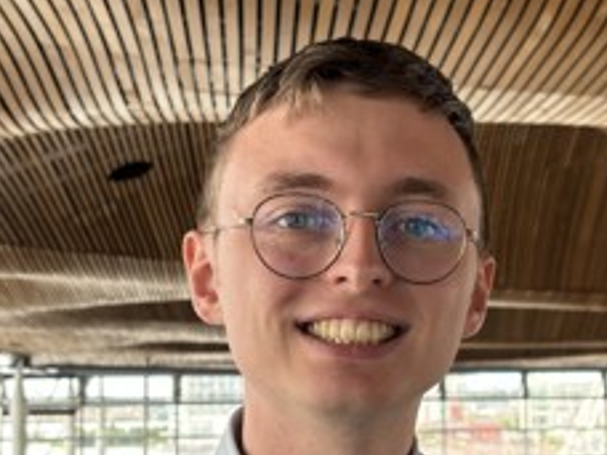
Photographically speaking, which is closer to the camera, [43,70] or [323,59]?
[323,59]

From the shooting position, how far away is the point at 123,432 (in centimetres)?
2626

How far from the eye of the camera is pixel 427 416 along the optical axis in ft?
82.7

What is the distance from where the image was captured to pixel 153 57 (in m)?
4.14

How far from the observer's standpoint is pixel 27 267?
11.1 m

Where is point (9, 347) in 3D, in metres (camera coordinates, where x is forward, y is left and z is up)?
(21.48, 3.99, -1.65)

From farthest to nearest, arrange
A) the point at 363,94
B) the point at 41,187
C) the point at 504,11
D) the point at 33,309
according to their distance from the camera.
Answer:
the point at 33,309 → the point at 41,187 → the point at 504,11 → the point at 363,94

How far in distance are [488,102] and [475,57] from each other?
0.57m

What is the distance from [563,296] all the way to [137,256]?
12.5ft

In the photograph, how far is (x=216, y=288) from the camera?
1.39 meters

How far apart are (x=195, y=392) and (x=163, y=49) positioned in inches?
884

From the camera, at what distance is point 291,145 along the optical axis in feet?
4.24

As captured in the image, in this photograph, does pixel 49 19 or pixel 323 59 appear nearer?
pixel 323 59

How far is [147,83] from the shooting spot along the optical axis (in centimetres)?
449

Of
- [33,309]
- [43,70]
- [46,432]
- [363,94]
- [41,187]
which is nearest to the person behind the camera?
[363,94]

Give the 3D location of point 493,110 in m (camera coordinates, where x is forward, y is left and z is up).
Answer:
(4.78, -0.60, 0.37)

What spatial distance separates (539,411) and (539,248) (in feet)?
41.5

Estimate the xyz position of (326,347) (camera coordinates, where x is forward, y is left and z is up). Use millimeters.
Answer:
(1264, -19, -99)

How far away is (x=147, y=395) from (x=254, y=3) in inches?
910

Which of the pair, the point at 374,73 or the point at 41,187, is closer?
the point at 374,73

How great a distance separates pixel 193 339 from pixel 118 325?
53.8 inches

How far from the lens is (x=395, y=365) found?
1.27 m

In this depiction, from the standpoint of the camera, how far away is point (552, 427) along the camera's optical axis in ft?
81.2
